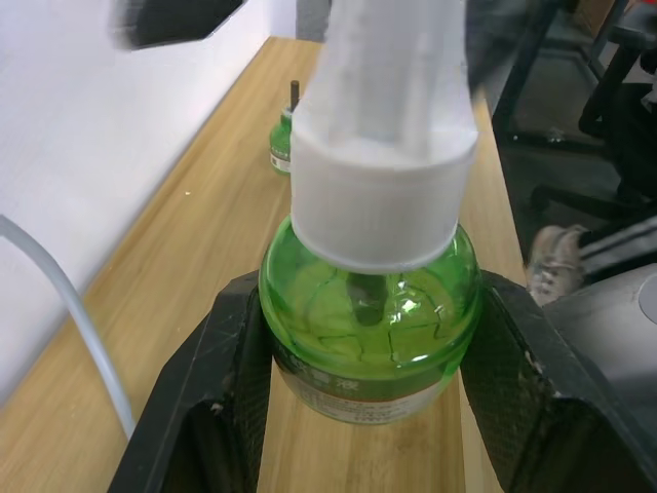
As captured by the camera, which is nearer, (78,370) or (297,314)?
(297,314)

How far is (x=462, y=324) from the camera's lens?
71 millimetres

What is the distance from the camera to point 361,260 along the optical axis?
6.1 cm

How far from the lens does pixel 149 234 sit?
0.317 m

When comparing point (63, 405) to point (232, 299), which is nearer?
point (232, 299)

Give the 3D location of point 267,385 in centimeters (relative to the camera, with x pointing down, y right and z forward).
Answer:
(2.7, -1.1, 7.8)

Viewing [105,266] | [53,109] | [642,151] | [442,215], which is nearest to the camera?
[442,215]

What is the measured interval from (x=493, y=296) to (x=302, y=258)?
3.6 cm

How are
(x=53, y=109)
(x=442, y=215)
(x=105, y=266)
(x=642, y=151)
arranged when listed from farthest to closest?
(x=642, y=151), (x=105, y=266), (x=53, y=109), (x=442, y=215)

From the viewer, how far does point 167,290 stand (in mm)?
280

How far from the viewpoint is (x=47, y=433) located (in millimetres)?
214

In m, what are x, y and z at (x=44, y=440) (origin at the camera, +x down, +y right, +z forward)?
(0.102, -0.149, 0.212)

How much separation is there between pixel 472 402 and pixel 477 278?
1.01 inches

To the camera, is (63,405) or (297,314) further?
(63,405)

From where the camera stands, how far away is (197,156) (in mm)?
387

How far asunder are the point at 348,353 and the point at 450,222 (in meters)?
0.027

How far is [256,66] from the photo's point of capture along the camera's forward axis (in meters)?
0.526

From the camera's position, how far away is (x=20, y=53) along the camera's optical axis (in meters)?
0.199

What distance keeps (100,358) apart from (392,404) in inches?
8.47

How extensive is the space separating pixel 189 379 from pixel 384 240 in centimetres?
3.6

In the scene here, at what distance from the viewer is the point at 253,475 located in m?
0.067

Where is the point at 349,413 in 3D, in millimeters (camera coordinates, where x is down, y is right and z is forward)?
(31, 4, 76)

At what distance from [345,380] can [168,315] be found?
225 millimetres
